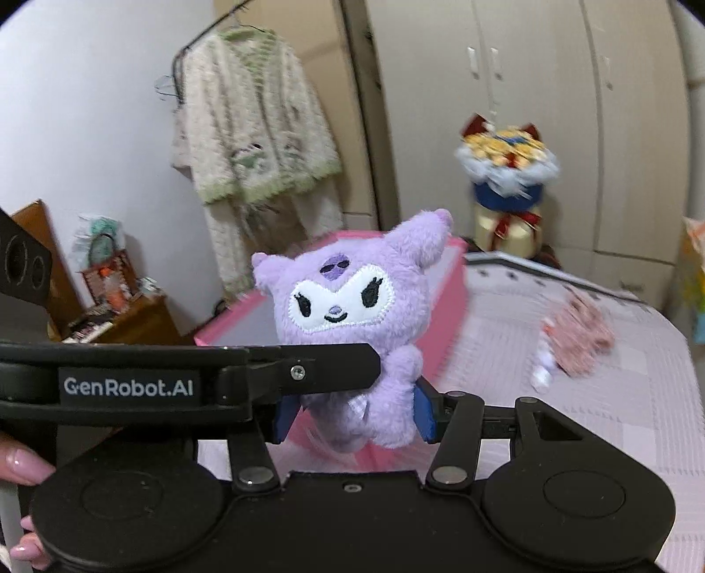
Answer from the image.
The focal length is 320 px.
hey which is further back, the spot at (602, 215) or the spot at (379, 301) The spot at (602, 215)
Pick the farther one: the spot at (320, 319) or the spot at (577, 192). The spot at (577, 192)
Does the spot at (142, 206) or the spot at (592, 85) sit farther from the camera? The spot at (142, 206)
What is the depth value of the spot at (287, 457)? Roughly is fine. 0.31 meters
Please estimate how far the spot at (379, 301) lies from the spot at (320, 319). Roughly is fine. 0.03 meters
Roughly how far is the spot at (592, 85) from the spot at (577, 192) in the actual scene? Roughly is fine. 0.36 meters
